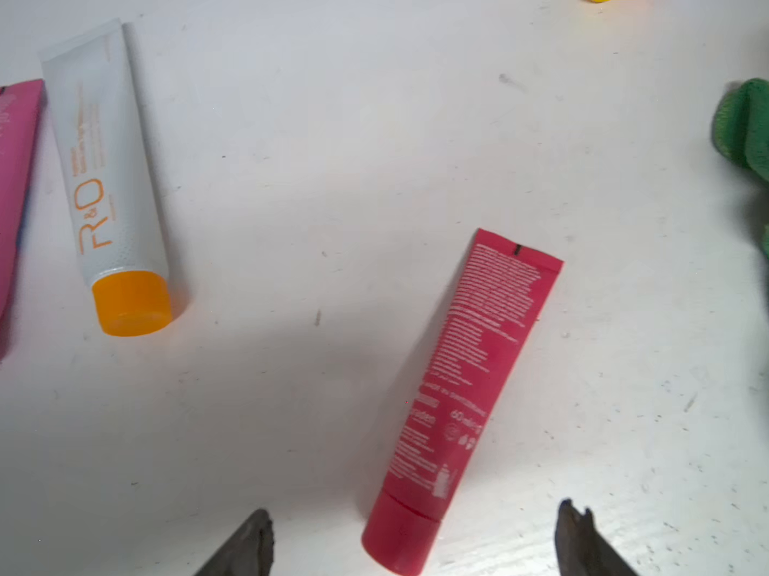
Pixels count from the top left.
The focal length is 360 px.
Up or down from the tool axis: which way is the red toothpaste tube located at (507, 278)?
Go up.
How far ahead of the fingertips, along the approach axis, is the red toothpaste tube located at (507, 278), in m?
Estimated 0.104 metres.
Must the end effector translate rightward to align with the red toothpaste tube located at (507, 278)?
yes
